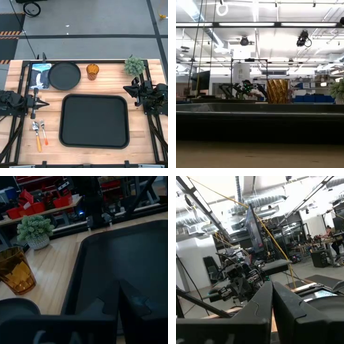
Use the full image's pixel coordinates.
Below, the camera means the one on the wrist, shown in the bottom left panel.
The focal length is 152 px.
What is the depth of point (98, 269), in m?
0.429
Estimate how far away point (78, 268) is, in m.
0.428
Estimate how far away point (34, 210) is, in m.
2.065
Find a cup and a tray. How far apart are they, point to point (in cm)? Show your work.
Cup: at (12, 269), depth ≈ 37.4 cm
Tray: at (156, 264), depth ≈ 38.5 cm
Offset across the image ≈ 36.3 cm
Depth offset = 38.5 - 37.4 = 1.1 cm
Distance = √(offset across the image² + depth offset²) = √(36.3² + 1.1²) = 36.3 cm
